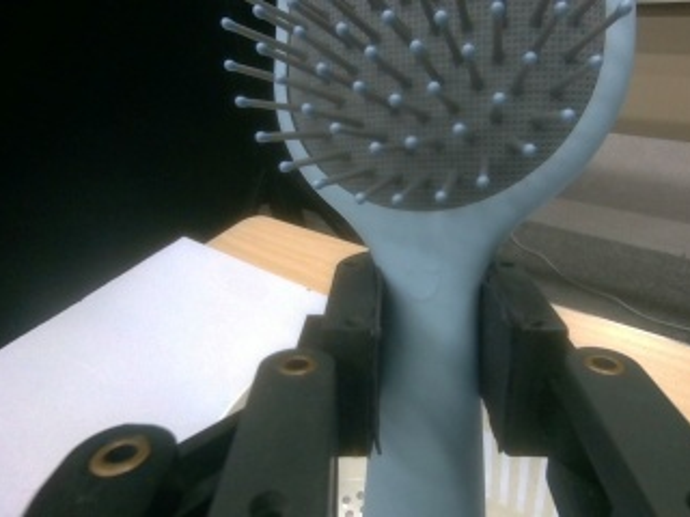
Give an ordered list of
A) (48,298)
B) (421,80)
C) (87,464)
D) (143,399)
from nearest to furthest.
(87,464) → (421,80) → (143,399) → (48,298)

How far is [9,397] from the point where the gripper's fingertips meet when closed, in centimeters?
40.4

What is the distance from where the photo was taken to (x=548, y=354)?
0.07 meters

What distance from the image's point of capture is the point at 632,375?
0.06 metres

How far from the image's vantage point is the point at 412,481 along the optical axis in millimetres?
90

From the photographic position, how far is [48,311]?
533 millimetres

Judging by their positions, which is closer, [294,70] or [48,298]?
[294,70]

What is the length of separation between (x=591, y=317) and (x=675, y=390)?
0.08 m

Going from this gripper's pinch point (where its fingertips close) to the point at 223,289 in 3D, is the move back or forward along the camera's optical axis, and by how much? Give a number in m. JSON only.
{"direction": "forward", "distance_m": 0.345}

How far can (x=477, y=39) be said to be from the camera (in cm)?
7.8

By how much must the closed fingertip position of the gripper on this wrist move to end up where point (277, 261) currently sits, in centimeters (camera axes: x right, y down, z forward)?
(-8.9, -0.3, 39.4)

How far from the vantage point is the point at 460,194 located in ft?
0.28

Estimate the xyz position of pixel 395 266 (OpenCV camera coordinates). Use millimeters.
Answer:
(10, 1, 91)

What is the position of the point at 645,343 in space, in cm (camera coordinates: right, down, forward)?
(23.2, 6.6, 34.2)

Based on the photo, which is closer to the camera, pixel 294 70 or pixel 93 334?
pixel 294 70

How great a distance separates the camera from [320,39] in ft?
0.28

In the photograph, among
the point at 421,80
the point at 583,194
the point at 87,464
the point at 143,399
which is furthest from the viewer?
the point at 583,194

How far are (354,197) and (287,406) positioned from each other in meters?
0.04

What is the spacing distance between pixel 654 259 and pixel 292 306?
4.679 feet

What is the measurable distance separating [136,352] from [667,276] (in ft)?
5.01

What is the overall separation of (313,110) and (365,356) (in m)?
0.04

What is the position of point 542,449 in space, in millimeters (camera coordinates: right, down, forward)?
(34, 32, 77)

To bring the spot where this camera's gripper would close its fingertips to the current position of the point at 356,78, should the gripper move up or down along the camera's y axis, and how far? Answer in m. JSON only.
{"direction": "up", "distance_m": 0.039}

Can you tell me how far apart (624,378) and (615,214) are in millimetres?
1818

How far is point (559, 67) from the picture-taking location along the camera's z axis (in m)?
0.08

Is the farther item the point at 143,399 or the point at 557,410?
the point at 143,399

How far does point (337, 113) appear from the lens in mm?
86
